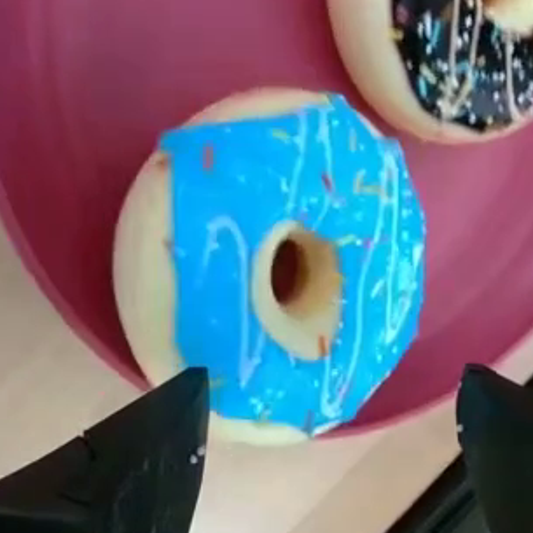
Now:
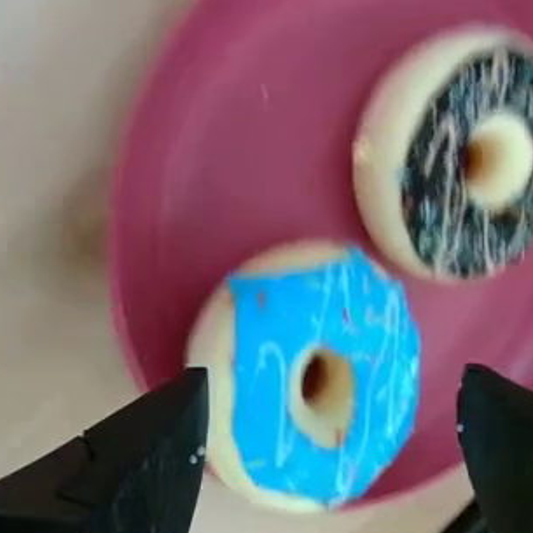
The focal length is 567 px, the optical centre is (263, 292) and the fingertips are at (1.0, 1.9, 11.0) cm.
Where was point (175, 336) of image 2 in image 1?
[99, 225]
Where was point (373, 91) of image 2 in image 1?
out of view
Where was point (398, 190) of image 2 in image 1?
out of view
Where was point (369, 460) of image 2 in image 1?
[363, 374]
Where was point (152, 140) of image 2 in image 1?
out of view
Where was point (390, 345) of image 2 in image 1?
[387, 222]
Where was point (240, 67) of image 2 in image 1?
out of view
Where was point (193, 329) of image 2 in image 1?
[122, 213]
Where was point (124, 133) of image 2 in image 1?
out of view
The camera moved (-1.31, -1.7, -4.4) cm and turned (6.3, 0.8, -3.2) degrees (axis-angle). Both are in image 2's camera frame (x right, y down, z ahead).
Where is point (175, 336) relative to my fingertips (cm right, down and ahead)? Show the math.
Match in image 1: (99, 225)
Lens distortion: small
With the camera's turn undone = (99, 225) rotated by (-6.3, -0.8, 3.2) degrees = (94, 278)
Disparity in x = 94 - 175 = -81 px
Pixels from centre = 94 - 263 = -169 px
Depth = (focal length * move right - pixels from centre * move ahead) / disparity = (567 * (-1.31) - (-169) * (-4.4)) / (-81) = (-742.77 - 743.6) / (-81) = -1486.37 / (-81) = 18.4 cm
Right of the camera = (x - centre x) * depth / focal length = (175 - 263) * 18.4 / 567 = -2.9 cm
Down from the camera = (y - centre y) * depth / focal length = (336 - 292) * 18.4 / 567 = 1.4 cm
Offset = (right, down, depth) - fingertips = (-2.9, 1.4, 18.4) - (1.0, 1.9, 11.0) = (-3.9, -0.5, 7.4) cm
Is that point where the fingertips would close? no
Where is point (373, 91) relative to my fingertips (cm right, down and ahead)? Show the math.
Match in image 1: out of view, so can't triangulate
Estimated depth ≈ 18.5 cm
Right of the camera = (x - centre x) * depth / focal length = (373 - 263) * 18.5 / 567 = 3.6 cm
Down from the camera = (y - centre y) * depth / focal length = (91 - 292) * 18.5 / 567 = -6.6 cm
Offset = (right, down, depth) - fingertips = (3.6, -6.6, 18.5) - (1.0, 1.9, 11.0) = (2.6, -8.5, 7.5) cm
Is that point where the fingertips would close? no
